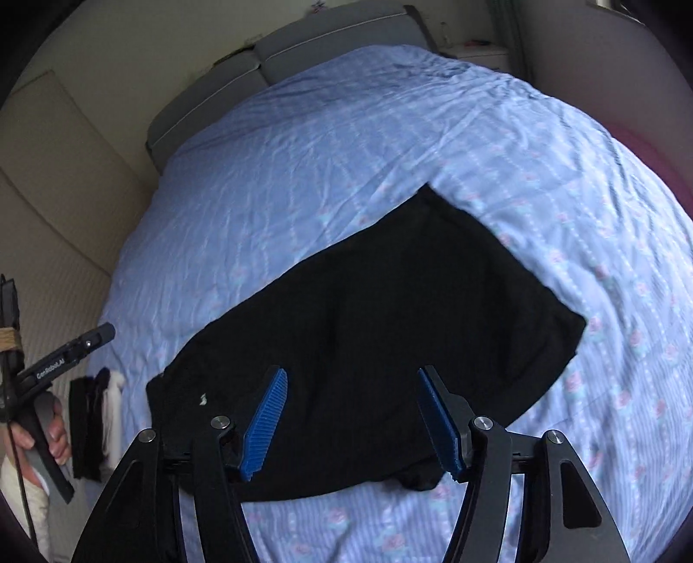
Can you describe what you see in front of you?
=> I see a bed with a light blue, striped and flowery cover and a grey headboard at the far end. A piece of black clothing or cloth is spread out on it, near my two blue-padded gripper fingers. On the left, a hand is holding another black device beside some dark and white folded fabric.
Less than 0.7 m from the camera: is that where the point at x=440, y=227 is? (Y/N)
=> Y.
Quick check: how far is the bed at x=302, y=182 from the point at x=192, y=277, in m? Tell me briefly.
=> roughly 0.283 m
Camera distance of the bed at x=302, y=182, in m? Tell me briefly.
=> Estimated at 0.463 m.
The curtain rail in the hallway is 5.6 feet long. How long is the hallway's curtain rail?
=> 5.6 feet
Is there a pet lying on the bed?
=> No, there is no pet on the bed.
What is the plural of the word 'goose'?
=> Geese
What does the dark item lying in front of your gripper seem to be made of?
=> Black fabric
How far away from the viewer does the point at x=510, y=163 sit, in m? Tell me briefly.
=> 0.319 m from the camera.
